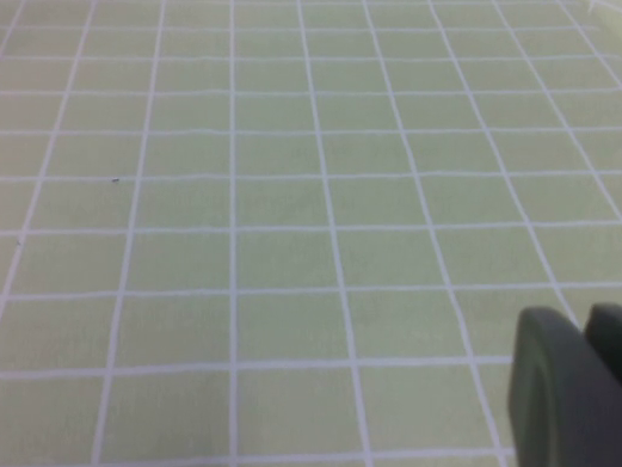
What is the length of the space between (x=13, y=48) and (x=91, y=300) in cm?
23.7

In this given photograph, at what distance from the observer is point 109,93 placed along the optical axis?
443 millimetres

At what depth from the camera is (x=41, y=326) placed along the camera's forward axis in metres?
0.310

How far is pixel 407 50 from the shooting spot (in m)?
0.500

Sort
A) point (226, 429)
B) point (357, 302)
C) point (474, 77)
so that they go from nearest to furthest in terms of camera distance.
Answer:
point (226, 429) < point (357, 302) < point (474, 77)

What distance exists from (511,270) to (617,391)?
27.0cm

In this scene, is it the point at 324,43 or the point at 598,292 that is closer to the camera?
the point at 598,292

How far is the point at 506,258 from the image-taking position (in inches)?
14.05

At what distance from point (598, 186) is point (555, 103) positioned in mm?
82

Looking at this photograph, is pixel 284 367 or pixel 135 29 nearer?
pixel 284 367

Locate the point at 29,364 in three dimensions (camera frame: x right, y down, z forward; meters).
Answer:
(-0.114, 0.053, 0.295)

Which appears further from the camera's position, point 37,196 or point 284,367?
point 37,196

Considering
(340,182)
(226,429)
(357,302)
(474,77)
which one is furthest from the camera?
(474,77)

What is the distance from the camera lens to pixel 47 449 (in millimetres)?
268

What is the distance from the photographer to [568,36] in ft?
1.721

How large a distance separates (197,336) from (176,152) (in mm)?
132

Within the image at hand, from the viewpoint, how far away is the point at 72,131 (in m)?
0.412

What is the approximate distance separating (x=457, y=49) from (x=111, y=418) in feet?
1.143

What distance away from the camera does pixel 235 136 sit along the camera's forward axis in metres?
0.418

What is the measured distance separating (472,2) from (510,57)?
8.1 centimetres

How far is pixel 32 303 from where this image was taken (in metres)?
0.319

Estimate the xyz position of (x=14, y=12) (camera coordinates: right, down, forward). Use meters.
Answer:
(-0.208, -0.155, 0.512)

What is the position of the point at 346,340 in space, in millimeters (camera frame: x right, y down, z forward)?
(15, 47, 313)
